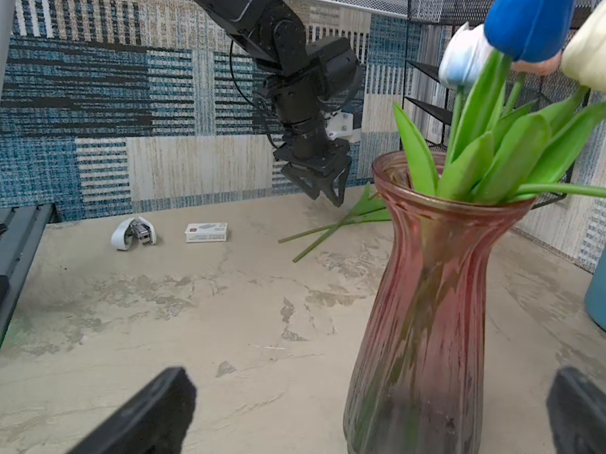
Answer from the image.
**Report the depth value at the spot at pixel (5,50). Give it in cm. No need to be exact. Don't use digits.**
thirty-two centimetres

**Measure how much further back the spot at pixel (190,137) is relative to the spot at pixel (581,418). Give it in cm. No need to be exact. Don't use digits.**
sixty-six centimetres

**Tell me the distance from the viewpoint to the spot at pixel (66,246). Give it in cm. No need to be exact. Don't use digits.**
fifty-nine centimetres

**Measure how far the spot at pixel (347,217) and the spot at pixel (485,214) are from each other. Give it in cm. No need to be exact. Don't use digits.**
fifty centimetres

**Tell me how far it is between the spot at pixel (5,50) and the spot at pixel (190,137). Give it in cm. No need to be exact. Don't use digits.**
forty-two centimetres

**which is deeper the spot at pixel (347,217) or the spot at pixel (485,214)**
the spot at pixel (347,217)

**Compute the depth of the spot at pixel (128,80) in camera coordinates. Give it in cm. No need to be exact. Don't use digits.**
sixty-six centimetres

